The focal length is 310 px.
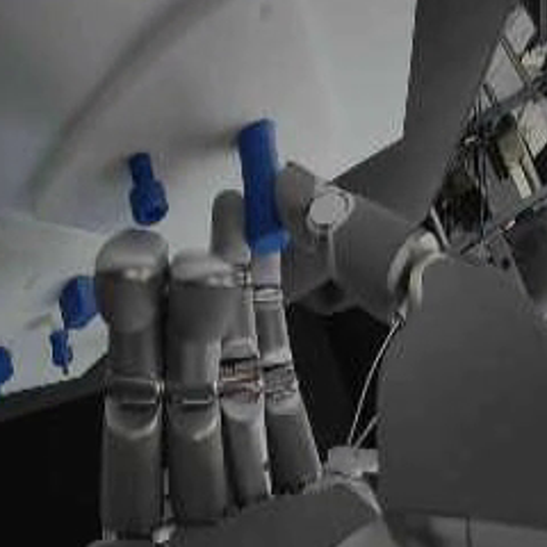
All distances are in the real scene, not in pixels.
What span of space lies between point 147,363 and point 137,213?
0.046 metres

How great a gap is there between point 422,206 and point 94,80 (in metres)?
0.458

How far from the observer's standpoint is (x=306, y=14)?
0.093 metres

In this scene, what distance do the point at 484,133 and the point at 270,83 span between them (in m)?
1.162

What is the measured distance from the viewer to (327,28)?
0.333 feet

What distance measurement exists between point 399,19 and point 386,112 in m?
0.065

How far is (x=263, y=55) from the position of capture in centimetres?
10.1

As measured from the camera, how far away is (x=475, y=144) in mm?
946

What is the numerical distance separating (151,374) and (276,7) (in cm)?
9.6

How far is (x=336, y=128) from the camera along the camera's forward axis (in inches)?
6.48

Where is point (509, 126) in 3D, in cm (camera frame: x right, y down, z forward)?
(90.2, -49.7, 93.0)

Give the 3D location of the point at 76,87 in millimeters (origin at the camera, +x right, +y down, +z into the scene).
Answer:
(-59, -44, 77)

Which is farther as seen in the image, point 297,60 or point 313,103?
point 313,103

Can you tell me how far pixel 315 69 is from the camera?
0.118m

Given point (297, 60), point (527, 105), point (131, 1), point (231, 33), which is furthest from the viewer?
point (527, 105)

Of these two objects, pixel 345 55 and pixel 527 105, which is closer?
pixel 345 55

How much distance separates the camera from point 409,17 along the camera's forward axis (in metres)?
0.108

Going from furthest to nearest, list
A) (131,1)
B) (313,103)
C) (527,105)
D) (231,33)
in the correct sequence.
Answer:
1. (527,105)
2. (313,103)
3. (231,33)
4. (131,1)

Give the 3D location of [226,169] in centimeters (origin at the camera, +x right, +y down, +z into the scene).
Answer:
(-2.3, -4.0, 14.7)

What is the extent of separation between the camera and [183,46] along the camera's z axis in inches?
3.29

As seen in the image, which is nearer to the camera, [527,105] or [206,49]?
[206,49]

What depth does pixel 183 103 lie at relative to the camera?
101 mm

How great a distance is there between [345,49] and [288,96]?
2.9 cm
